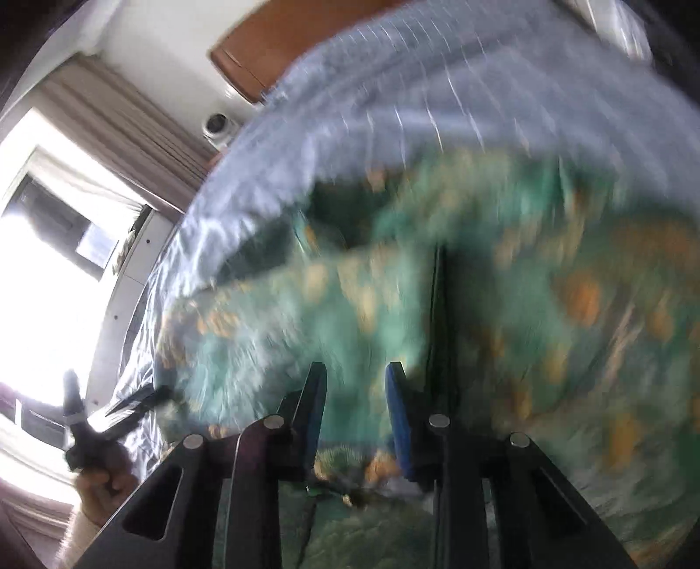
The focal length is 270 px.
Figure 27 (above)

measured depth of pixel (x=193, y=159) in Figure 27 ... 1739 millimetres
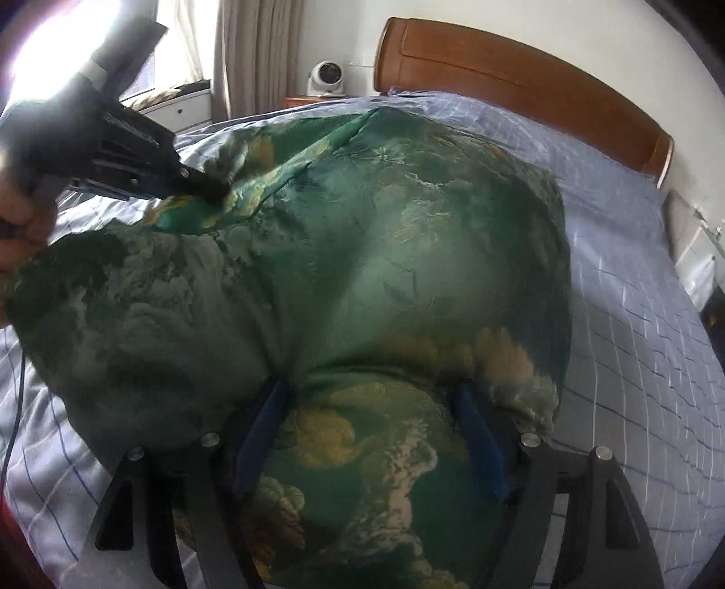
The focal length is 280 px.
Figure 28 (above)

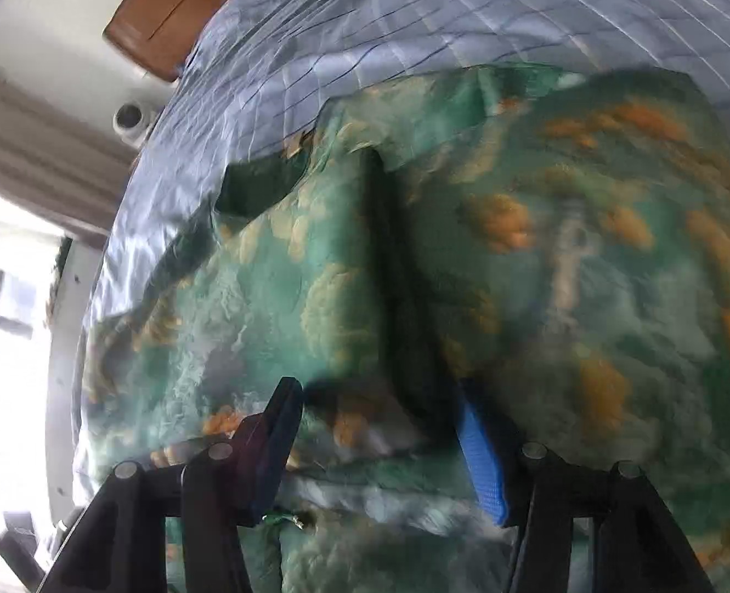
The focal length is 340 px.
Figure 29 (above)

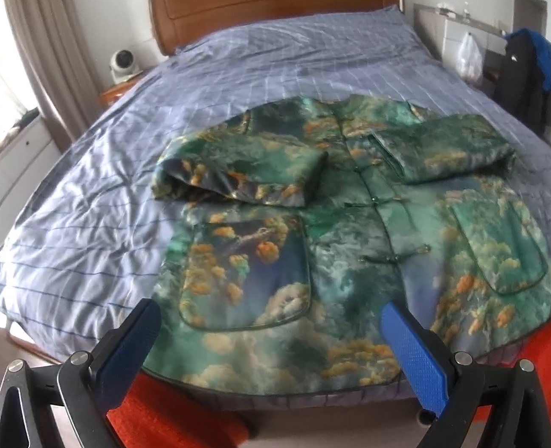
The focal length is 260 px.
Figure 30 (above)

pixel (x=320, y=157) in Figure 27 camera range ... 380 millimetres
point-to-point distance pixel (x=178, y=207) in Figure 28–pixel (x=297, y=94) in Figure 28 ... 2154 millimetres
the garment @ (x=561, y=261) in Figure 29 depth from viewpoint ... 96 millimetres
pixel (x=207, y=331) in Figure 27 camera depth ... 245 millimetres
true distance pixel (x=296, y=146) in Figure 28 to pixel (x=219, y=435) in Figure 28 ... 164 millimetres
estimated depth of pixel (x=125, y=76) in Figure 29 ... 1297 millimetres
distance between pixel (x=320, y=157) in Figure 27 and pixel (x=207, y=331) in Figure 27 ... 306 millimetres
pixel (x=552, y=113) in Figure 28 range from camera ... 935 millimetres
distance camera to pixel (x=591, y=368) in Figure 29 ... 85 millimetres
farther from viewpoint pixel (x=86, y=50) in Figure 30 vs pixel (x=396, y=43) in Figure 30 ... pixel (x=86, y=50) in Figure 30
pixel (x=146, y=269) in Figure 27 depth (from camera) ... 1560 millimetres
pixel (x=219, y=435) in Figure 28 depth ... 69 millimetres
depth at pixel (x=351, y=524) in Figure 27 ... 124 millimetres
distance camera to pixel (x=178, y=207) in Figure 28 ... 124 millimetres
